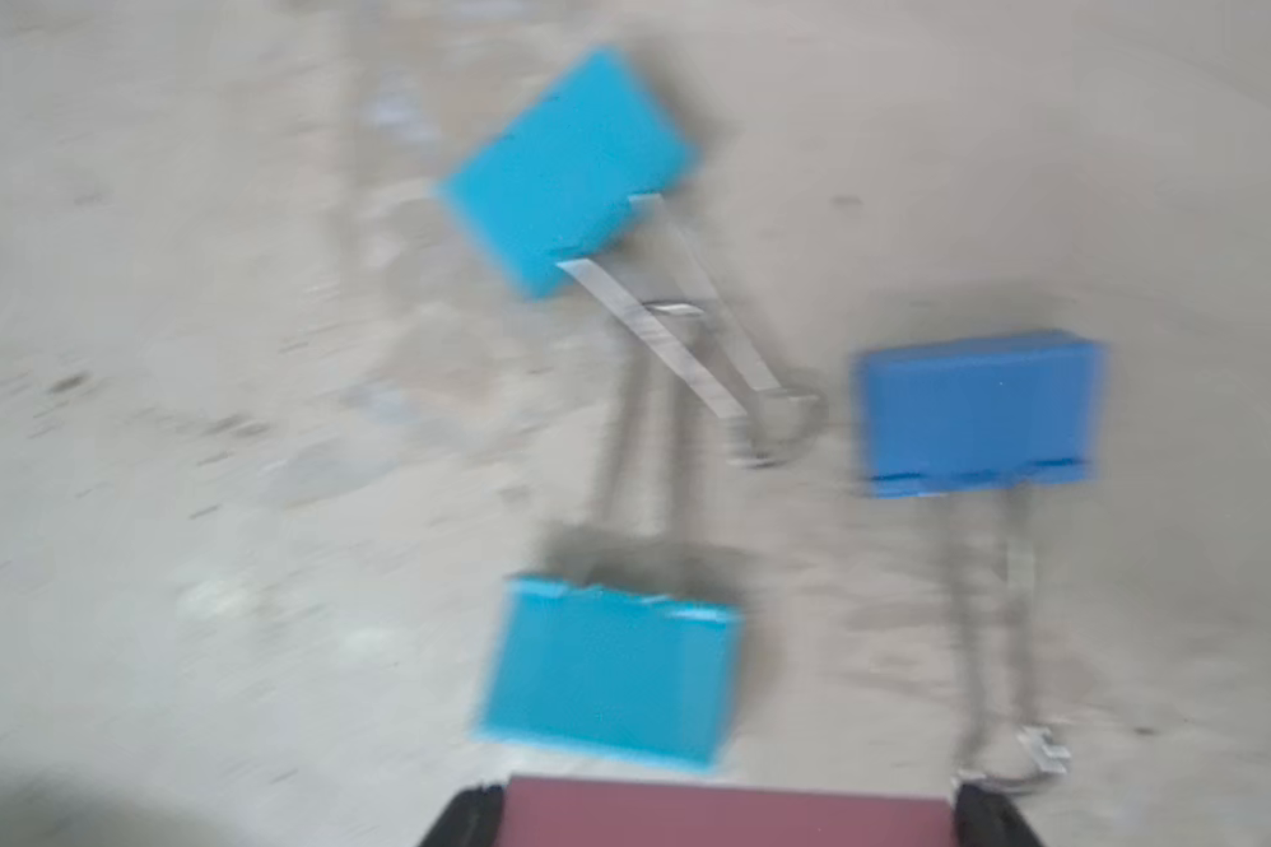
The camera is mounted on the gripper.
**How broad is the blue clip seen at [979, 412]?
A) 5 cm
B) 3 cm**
B) 3 cm

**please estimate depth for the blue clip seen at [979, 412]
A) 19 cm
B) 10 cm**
A) 19 cm

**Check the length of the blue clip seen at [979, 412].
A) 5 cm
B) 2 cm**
A) 5 cm

